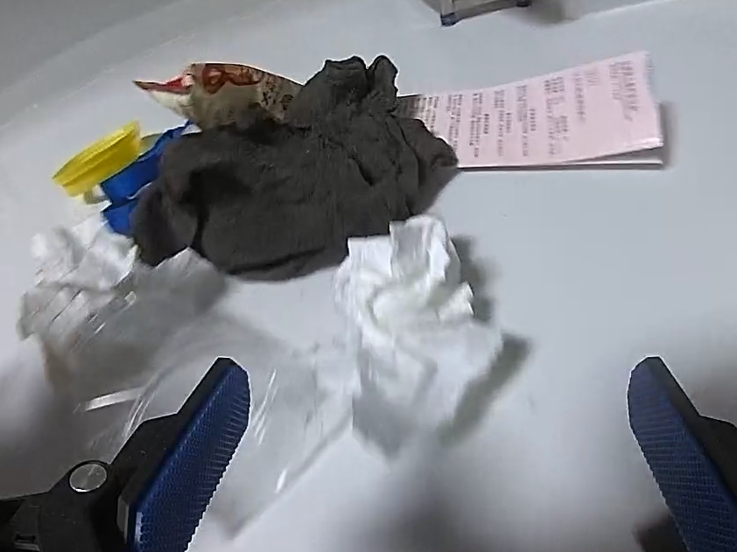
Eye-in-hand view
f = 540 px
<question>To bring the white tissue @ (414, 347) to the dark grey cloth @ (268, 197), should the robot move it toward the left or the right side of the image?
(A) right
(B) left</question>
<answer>B</answer>
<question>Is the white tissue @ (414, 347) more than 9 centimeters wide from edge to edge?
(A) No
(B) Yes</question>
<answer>A</answer>
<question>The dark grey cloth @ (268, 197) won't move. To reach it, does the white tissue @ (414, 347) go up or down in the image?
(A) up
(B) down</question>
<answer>A</answer>
